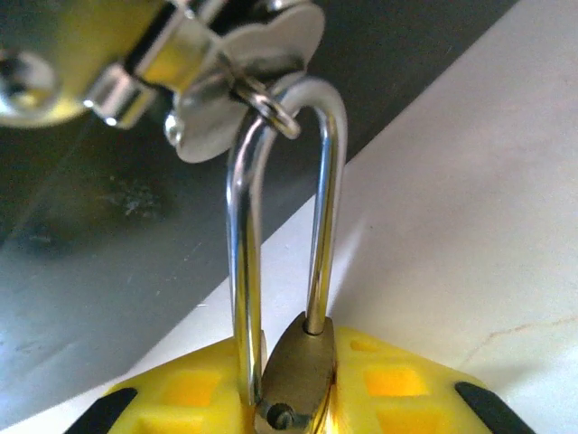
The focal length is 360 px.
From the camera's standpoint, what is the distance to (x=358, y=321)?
9.3cm

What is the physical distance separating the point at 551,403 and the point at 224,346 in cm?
7.2

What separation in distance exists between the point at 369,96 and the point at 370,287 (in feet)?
0.15

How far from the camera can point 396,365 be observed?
71mm

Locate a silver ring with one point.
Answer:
(275,112)

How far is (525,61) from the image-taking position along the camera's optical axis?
7.8cm

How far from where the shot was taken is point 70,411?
0.14 meters

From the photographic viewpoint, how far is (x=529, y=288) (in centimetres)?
7.7

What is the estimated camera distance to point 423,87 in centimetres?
8.5

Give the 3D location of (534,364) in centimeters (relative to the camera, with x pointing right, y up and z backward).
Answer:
(5.3, -3.3, -7.6)

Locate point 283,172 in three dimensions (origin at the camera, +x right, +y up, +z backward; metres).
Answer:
(-0.001, 0.009, -0.077)

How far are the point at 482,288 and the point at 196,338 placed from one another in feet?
0.28

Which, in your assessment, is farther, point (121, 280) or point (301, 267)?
point (301, 267)

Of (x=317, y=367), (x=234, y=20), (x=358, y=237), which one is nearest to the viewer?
(x=234, y=20)

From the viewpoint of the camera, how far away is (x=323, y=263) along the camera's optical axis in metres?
0.07

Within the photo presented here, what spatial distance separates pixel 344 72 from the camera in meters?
0.06
